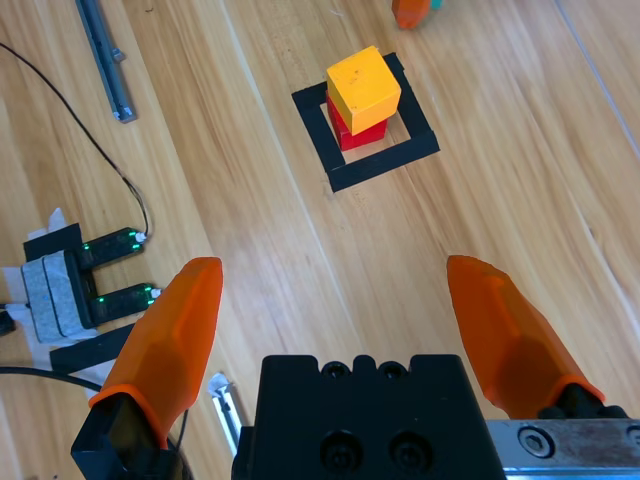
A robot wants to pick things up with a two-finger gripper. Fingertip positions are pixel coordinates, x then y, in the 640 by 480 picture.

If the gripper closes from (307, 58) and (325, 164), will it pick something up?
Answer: No

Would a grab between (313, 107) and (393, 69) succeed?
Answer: Yes

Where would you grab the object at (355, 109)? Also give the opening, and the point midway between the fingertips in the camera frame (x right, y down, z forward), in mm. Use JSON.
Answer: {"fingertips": [[349, 50], [371, 155]], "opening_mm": 89, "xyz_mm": [32, -114, 305]}

